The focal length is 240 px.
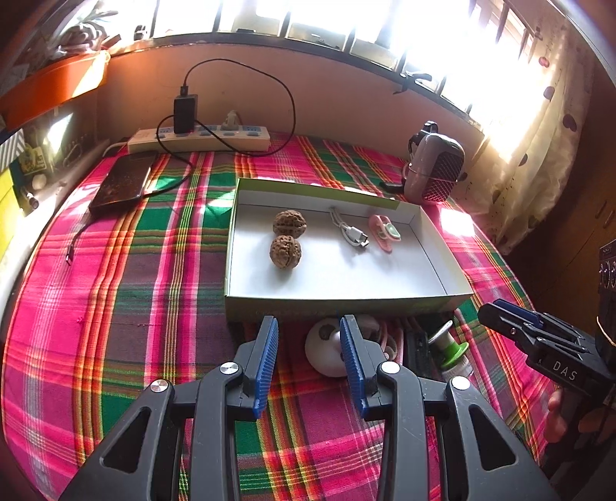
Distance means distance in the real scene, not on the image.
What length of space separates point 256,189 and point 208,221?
6.2 centimetres

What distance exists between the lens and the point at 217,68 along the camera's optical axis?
32.7 centimetres

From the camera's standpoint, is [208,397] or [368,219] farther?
[368,219]

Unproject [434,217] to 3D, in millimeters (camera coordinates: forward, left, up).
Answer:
(373, -223, 78)

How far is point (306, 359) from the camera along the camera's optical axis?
16.3cm

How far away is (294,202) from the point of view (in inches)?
10.47

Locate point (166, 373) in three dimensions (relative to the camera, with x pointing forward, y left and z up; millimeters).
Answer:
(127, 96, -76)

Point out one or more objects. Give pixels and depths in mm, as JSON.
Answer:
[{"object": "white egg-shaped toy", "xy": [323, 353], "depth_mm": 154}, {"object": "small grey heater", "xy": [435, 170], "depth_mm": 323}, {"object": "green-and-white brush", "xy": [449, 347], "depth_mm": 170}, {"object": "power strip", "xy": [200, 141], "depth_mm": 325}, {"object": "shallow white box", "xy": [443, 283], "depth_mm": 253}, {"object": "pink clip", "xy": [383, 231], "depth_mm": 261}]

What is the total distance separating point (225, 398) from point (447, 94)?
0.774m

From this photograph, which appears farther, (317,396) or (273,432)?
(317,396)

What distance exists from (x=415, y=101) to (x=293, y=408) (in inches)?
25.59

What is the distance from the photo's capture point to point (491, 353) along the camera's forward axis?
0.201m

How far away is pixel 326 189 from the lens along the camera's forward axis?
0.259 m

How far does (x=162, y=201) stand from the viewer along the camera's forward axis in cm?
23.4

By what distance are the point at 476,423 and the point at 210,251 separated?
0.726 feet

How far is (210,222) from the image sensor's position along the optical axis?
0.229m

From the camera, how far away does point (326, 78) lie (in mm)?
393

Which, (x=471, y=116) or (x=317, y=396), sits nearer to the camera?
(x=317, y=396)
